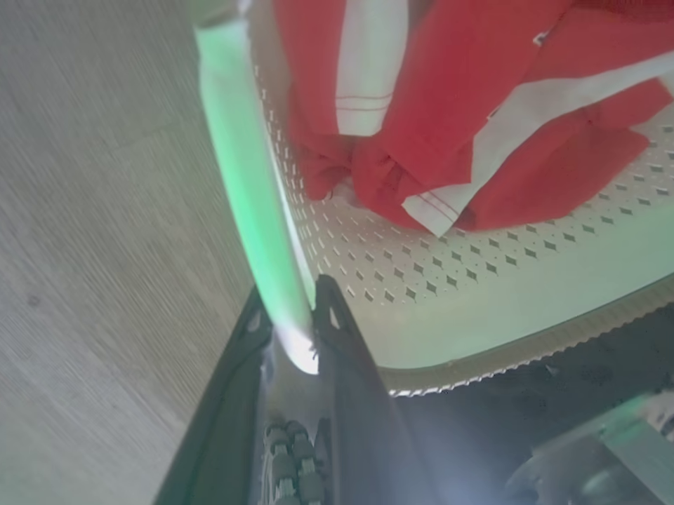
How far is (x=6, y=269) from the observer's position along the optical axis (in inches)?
9.77

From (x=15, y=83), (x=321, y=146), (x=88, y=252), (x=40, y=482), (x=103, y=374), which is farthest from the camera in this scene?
(x=40, y=482)

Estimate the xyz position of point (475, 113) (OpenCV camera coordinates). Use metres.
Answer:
(0.065, -0.066, 0.166)

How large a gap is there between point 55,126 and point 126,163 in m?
0.051

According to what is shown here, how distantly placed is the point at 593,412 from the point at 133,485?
47.2 cm

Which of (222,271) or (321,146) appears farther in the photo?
(222,271)

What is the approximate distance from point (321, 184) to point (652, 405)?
0.320m

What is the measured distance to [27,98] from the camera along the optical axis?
0.206m

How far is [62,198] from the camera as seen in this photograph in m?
0.238

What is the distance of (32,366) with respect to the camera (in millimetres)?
289

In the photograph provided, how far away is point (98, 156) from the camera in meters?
0.234

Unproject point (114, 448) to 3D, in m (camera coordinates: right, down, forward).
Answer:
(-0.240, 0.213, 0.352)

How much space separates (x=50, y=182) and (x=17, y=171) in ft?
0.076

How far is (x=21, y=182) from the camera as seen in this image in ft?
0.742

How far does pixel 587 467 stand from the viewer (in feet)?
0.955

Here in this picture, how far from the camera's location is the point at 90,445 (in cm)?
34.2

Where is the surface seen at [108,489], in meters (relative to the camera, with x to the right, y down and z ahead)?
(-0.265, 0.277, 0.376)

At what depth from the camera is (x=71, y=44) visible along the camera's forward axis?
0.202m

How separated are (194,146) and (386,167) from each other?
0.156 metres

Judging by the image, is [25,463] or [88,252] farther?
[25,463]

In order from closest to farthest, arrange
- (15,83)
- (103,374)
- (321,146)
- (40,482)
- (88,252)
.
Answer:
(321,146)
(15,83)
(88,252)
(103,374)
(40,482)

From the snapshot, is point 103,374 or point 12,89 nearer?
point 12,89

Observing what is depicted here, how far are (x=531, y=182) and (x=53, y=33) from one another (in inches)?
12.20
